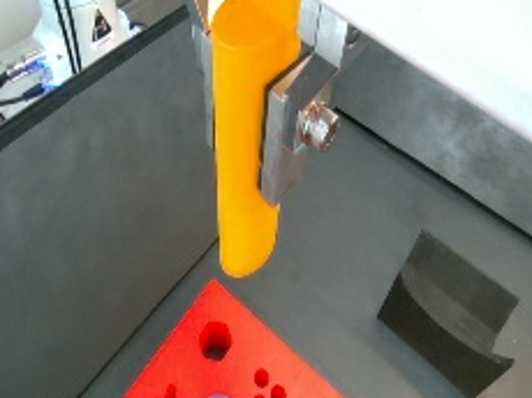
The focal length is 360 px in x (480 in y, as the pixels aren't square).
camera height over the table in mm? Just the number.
409
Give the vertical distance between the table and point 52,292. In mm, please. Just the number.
71
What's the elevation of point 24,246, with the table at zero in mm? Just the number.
107
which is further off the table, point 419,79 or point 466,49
point 466,49
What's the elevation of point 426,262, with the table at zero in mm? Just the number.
18
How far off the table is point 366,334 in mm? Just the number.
0
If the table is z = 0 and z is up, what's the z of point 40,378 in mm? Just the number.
34
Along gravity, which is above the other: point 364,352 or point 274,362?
point 274,362
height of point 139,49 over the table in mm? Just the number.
160
